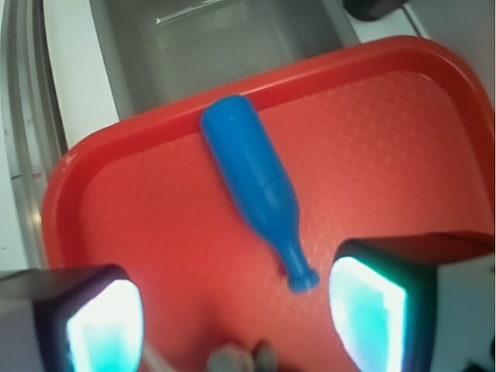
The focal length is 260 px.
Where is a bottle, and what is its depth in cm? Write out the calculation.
Position in the image: (256, 181)
Opposite edges: (218, 102), (311, 288)
Apparent size = √((311 - 218)² + (288 - 102)²) = 208 px
True size ≈ 11.3 cm
Depth = focal length · true size / apparent size = 260 · 11.3 / 208 = 14.1 cm
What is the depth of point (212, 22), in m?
0.205
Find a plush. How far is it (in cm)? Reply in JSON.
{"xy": [236, 358], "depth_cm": 10.5}
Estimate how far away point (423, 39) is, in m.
0.156
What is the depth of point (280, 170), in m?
0.139
